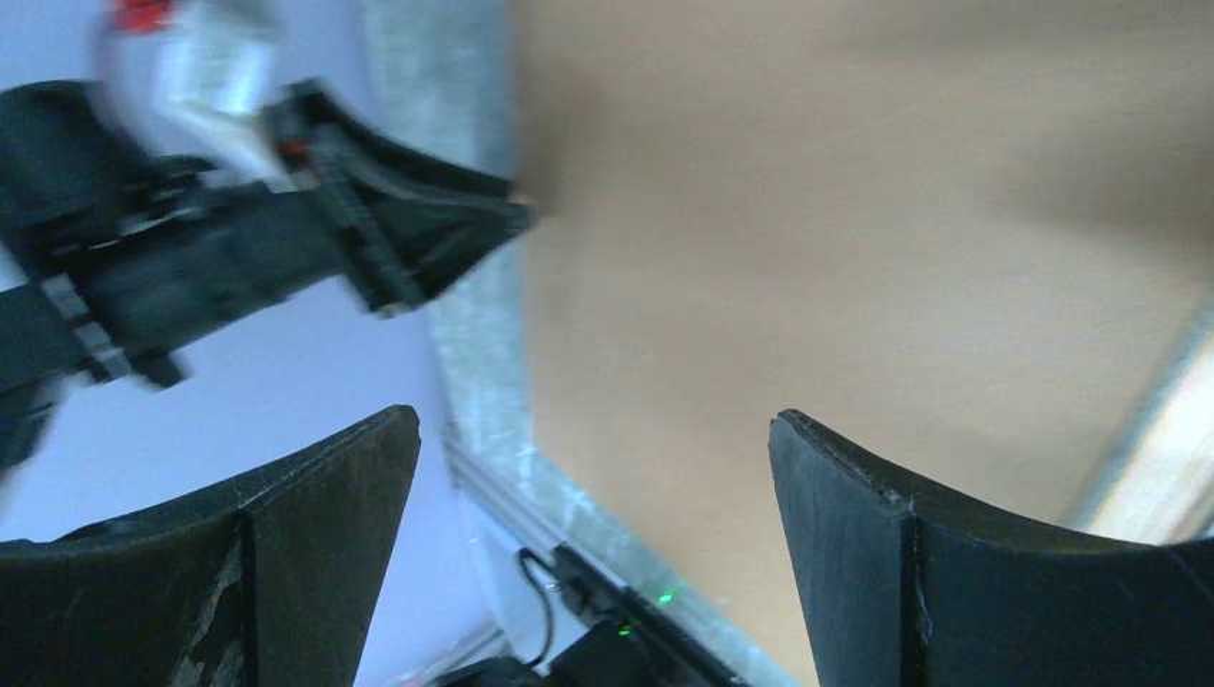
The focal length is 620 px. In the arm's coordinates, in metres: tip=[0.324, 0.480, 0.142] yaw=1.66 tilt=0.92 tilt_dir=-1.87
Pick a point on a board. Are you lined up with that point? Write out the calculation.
Board: pixel (858, 258)
Spot straight below the gripper: (873, 277)
Offset right in the image ≈ -0.007 m
Offset up in the image ≈ 0.005 m
Image right, in the arm's axes = (cos(yaw), sin(yaw)) = (cos(1.66), sin(1.66)) = (-0.089, 0.996)
Image up, in the arm's axes = (-sin(yaw), cos(yaw)) = (-0.996, -0.089)
Move = offset right · image right + offset up · image up = -0.007 · (-0.089, 0.996) + 0.005 · (-0.996, -0.089) = (-0.004, -0.007) m
Goal = tip + move = (0.324, 0.480) + (-0.004, -0.007) = (0.320, 0.473) m
Length of the move = √((-0.004)² + (-0.007)²) = 0.008 m
Lined up (within 0.02 m)? 0.008 < 0.02, so yes
